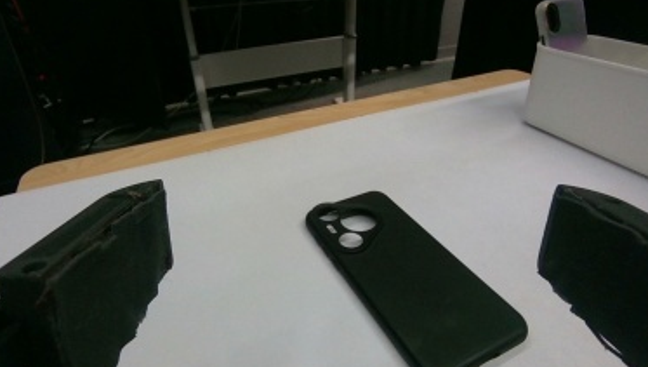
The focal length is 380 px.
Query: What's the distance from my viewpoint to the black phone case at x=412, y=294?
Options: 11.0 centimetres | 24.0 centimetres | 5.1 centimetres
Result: 24.0 centimetres
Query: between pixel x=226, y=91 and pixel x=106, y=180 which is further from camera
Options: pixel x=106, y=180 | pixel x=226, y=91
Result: pixel x=226, y=91
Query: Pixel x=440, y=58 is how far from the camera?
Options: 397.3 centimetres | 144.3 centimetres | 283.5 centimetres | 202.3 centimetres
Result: 283.5 centimetres
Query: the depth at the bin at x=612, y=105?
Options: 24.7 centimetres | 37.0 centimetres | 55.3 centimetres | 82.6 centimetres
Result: 37.0 centimetres
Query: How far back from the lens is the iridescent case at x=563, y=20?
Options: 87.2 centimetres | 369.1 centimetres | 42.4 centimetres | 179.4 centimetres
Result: 42.4 centimetres
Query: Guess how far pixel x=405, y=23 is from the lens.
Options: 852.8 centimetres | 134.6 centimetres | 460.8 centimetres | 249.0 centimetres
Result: 249.0 centimetres
